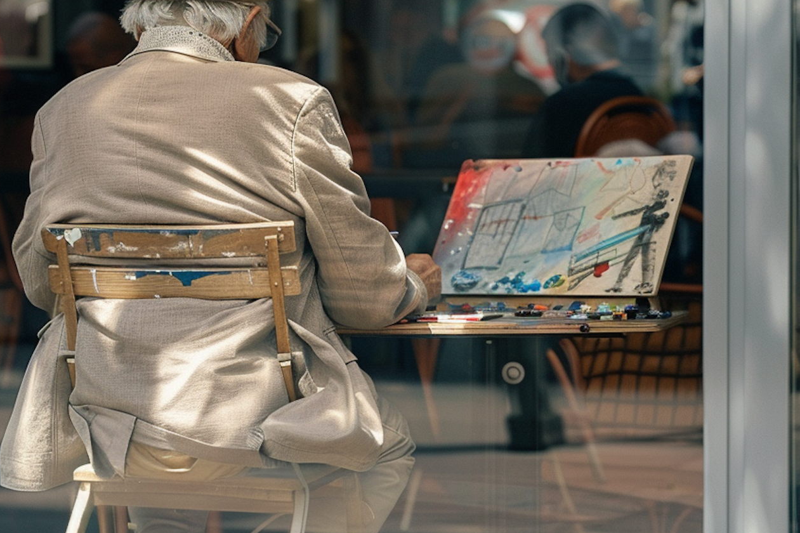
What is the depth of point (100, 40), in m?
6.566
